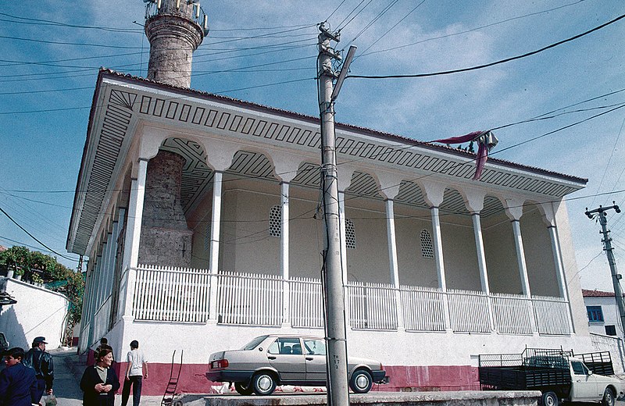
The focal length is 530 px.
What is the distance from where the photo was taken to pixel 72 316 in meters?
39.8

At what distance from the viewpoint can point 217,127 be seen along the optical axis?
39.5ft

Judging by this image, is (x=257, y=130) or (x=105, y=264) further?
(x=105, y=264)

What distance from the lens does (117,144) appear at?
1290 cm

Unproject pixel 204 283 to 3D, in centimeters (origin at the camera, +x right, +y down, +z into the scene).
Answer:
(-225, 167, 1102)

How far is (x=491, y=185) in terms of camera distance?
1594 centimetres

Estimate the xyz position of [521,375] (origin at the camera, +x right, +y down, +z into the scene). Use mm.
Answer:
(4074, 3373, 10320)

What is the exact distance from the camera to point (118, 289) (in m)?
12.2

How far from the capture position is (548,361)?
38.4 feet

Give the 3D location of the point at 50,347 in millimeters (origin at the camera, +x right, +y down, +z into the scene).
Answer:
(-15447, 8541, 31203)

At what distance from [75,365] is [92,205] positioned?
5.20 meters

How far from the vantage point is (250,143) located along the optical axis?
41.4ft

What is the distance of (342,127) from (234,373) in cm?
659

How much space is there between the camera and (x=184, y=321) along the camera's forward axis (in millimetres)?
10461

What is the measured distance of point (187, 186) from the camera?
649 inches

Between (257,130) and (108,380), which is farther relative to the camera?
(257,130)

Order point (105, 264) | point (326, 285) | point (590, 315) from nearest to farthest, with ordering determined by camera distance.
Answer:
point (326, 285), point (105, 264), point (590, 315)

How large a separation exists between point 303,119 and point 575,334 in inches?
410

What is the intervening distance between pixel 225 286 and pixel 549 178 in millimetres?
10651

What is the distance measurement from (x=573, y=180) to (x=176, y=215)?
1225 centimetres

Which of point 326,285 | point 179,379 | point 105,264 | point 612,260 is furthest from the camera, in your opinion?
point 612,260

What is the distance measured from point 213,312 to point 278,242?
5591 millimetres

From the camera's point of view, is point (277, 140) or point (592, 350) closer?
point (277, 140)
